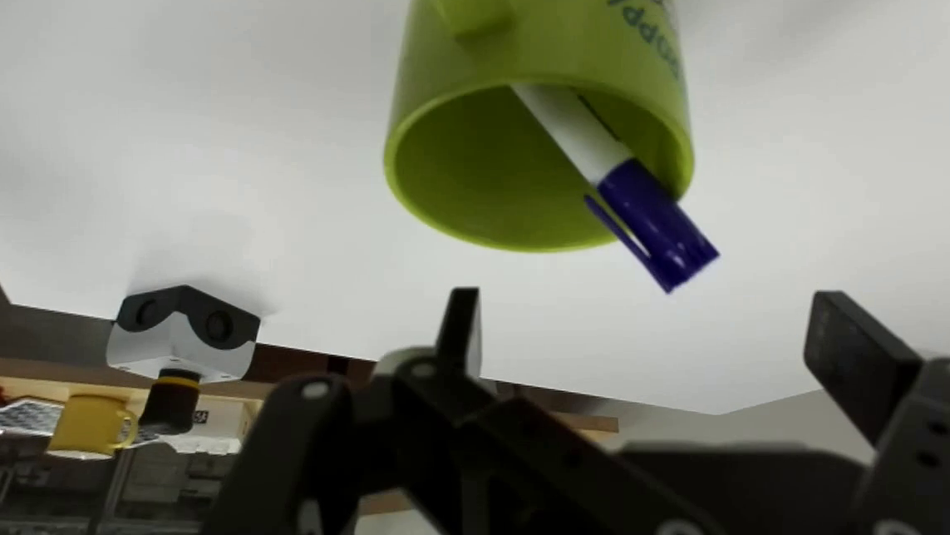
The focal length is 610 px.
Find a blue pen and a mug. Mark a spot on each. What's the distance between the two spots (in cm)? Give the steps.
Blue pen: at (668, 245), depth ≈ 17.1 cm
Mug: at (85, 440), depth ≈ 97.9 cm
Offset across the image ≈ 82.5 cm
Depth offset = 97.9 - 17.1 = 80.8 cm
Distance = sqrt(offset across the image^2 + depth offset^2) = sqrt(82.5^2 + 80.8^2) = 115.5 cm
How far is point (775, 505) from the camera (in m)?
0.085
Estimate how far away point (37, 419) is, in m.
1.095
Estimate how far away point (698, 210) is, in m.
0.372
